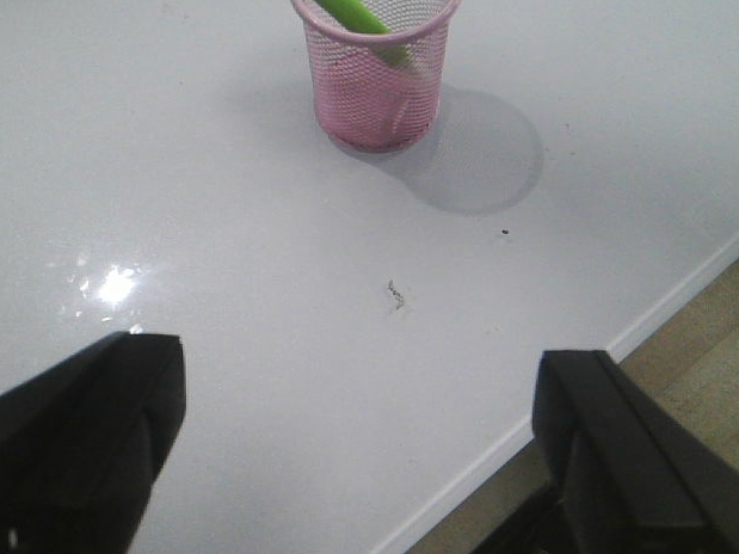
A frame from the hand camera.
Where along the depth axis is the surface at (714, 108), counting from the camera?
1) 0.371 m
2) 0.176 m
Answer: 1)
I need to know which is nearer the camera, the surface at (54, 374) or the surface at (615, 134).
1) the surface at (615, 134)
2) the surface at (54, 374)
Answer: 2)
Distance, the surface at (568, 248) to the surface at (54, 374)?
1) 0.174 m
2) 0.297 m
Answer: 2)
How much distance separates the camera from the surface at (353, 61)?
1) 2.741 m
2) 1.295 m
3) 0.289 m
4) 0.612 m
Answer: 3)
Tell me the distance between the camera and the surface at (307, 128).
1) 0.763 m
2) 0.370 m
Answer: 2)
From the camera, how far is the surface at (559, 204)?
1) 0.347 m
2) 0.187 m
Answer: 1)
